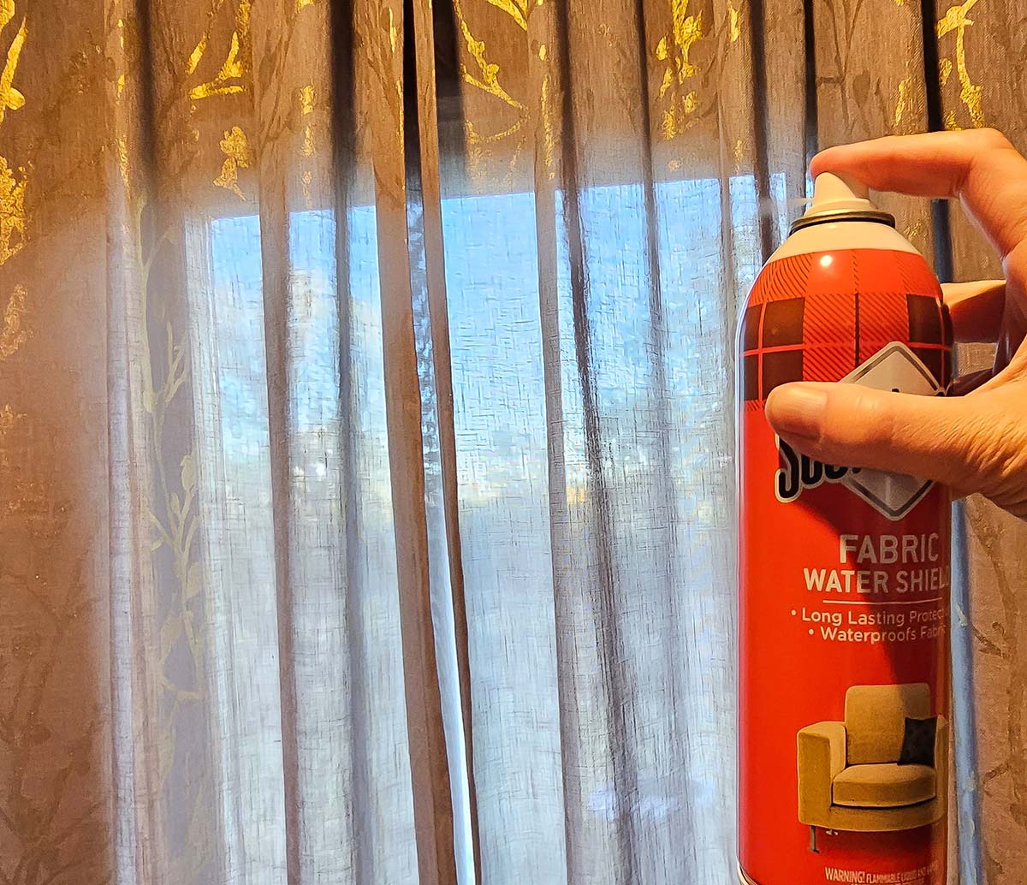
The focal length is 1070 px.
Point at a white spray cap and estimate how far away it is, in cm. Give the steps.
Pixel: (839, 201)
Edges: (810, 201), (893, 219)
Span in pixels = sqrt((893 - 810)**2 + (219 - 201)**2) = 85 px
Actual span ~ 2.7 cm
Depth = focal length * actual span / span in pixels = 1070 * 2.7 / 85 = 34.0 cm
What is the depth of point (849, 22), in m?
0.48
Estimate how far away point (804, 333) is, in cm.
32.2
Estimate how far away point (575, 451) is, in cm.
50.4
